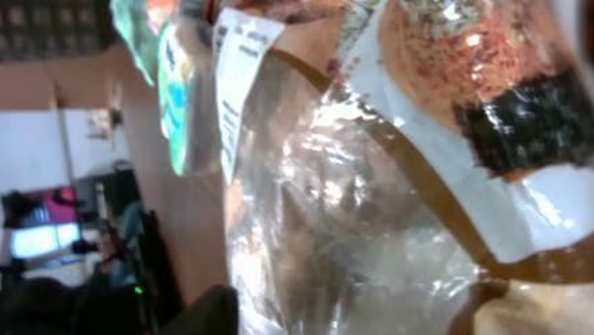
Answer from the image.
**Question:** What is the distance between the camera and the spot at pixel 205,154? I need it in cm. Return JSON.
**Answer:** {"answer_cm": 24.6}

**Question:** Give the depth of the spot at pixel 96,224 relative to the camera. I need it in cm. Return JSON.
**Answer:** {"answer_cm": 252.1}

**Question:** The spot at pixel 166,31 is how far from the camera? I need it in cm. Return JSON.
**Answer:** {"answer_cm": 23.4}

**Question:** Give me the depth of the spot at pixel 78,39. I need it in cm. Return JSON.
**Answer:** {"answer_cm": 56.0}

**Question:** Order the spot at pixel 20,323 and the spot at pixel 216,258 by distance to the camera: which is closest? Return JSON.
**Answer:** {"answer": "spot at pixel 216,258"}

